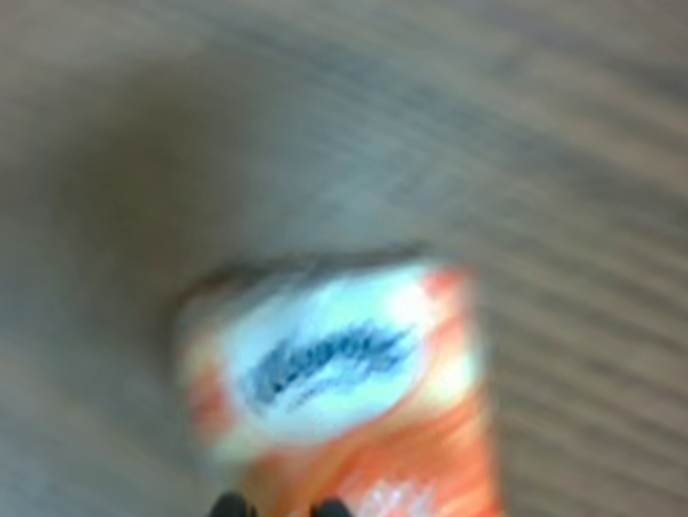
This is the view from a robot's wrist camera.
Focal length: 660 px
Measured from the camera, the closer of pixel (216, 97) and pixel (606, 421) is pixel (216, 97).
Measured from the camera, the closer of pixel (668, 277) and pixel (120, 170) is pixel (120, 170).
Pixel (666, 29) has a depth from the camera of 6 in.
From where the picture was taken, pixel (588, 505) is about 6 in away.
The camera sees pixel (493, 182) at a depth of 6 in.
